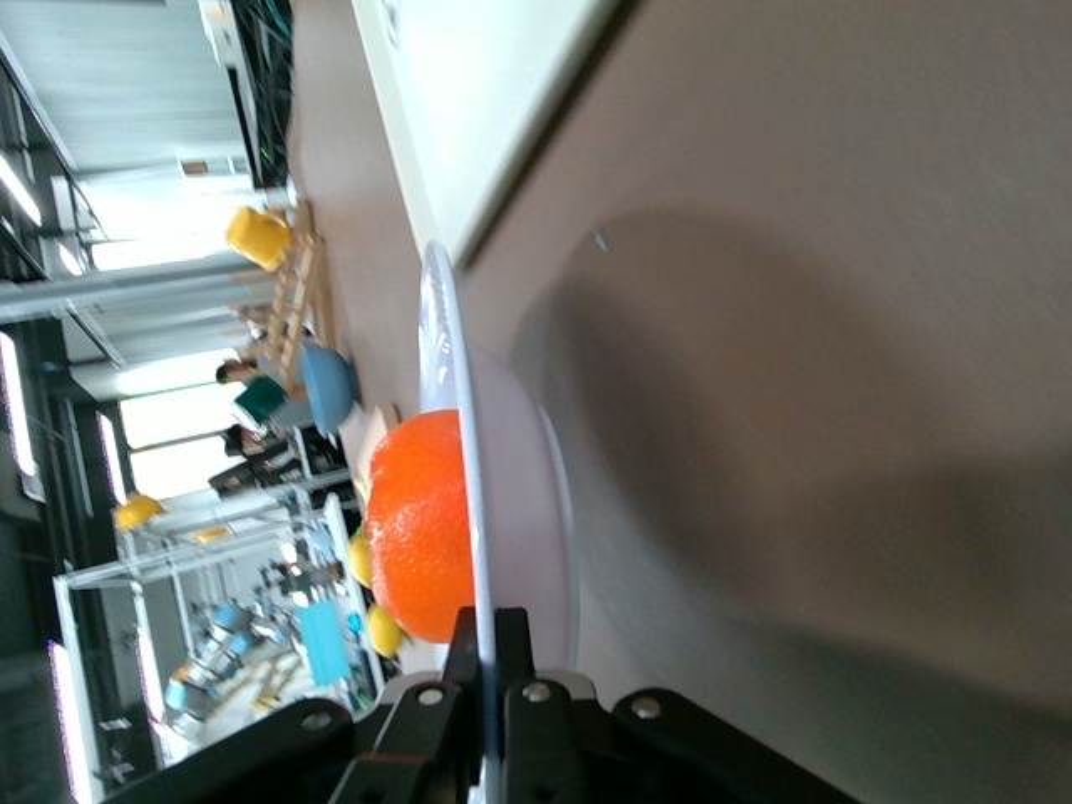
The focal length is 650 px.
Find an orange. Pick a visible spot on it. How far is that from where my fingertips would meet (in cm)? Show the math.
Where the fingertips would meet: at (497, 640), depth ≈ 16.4 cm
Orange: at (419, 515), depth ≈ 18.4 cm
Forward = object depth - fingertip depth = 18.4 - 16.4 = 2.0 cm
Right of the fingertips ≈ -2.3 cm
Down from the fingertips ≈ -2.8 cm
Straight-line distance = √(forward² + right² + down²) = √(2.0² + (-2.3)² + (-2.8)²) = 4.1 cm
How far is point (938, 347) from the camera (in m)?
0.13
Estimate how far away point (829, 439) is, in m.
0.16
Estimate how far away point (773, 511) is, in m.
0.18
